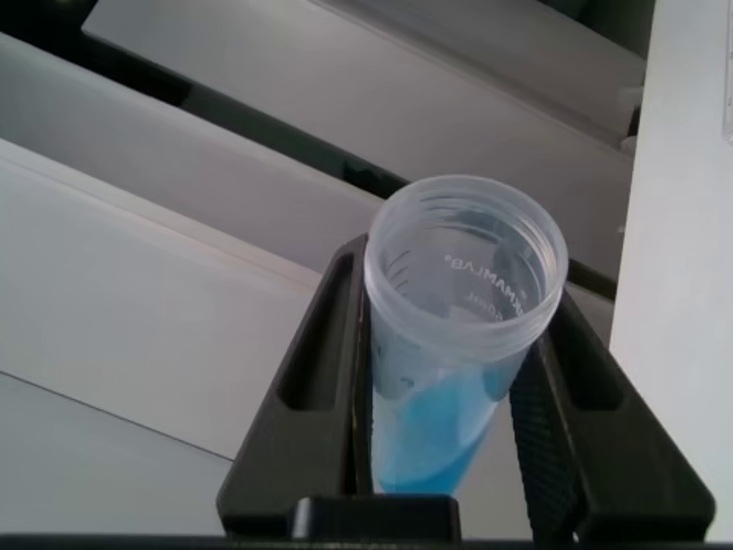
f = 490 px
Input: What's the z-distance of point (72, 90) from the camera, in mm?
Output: around 1042 millimetres
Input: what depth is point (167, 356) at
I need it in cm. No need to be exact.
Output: around 91 centimetres
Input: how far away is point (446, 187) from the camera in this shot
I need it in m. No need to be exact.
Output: around 0.10 metres
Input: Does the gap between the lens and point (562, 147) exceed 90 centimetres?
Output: yep
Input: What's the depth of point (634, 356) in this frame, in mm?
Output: around 339 millimetres
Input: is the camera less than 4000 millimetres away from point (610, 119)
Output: yep
